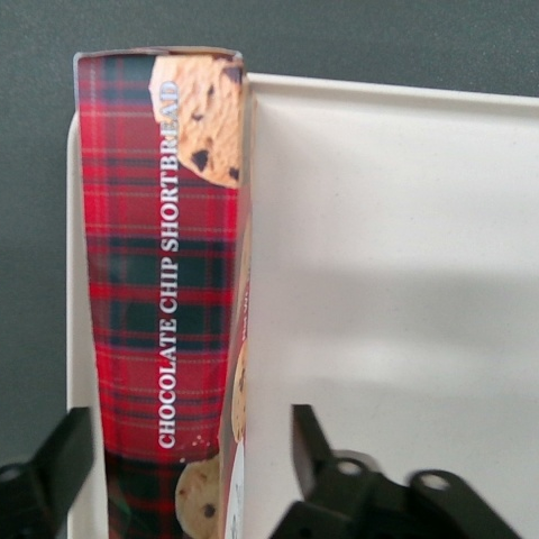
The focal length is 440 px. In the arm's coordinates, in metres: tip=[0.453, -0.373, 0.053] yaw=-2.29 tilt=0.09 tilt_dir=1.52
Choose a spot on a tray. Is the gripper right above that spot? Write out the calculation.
Tray: at (407, 293)
Spot straight below the gripper: (187, 414)
Offset right in the image ≈ 0.094 m
Offset up in the image ≈ 0.034 m
Image right, in the arm's axes = (cos(yaw), sin(yaw)) = (cos(-2.29), sin(-2.29)) = (-0.659, -0.752)
Image up, in the arm's axes = (-sin(yaw), cos(yaw)) = (0.752, -0.659)
Move = offset right × image right + offset up × image up = 0.094 × (-0.659, -0.752) + 0.034 × (0.752, -0.659) = (-0.036, -0.093) m
Goal = tip + move = (0.453, -0.373) + (-0.036, -0.093) = (0.417, -0.466) m
Length of the move = √((-0.036)² + (-0.093)²) = 0.100 m
Lined up (within 0.02 m)? 0.100 ≥ 0.02, so no
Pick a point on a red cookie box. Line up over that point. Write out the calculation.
Red cookie box: at (160, 281)
Spot straight below the gripper: (187, 414)
Offset right in the image ≈ 0.000 m
Offset up in the image ≈ 0.061 m
Image right, in the arm's axes = (cos(yaw), sin(yaw)) = (cos(-2.29), sin(-2.29)) = (-0.659, -0.752)
Image up, in the arm's axes = (-sin(yaw), cos(yaw)) = (0.752, -0.659)
Move = offset right × image right + offset up × image up = 0.000 × (-0.659, -0.752) + 0.061 × (0.752, -0.659) = (0.046, -0.040) m
Goal = tip + move = (0.453, -0.373) + (0.046, -0.040) = (0.499, -0.413) m
Length of the move = √(0.046² + (-0.040)²) = 0.061 m
Already lined up (within 0.02 m)? 0.061 ≥ 0.02, so no
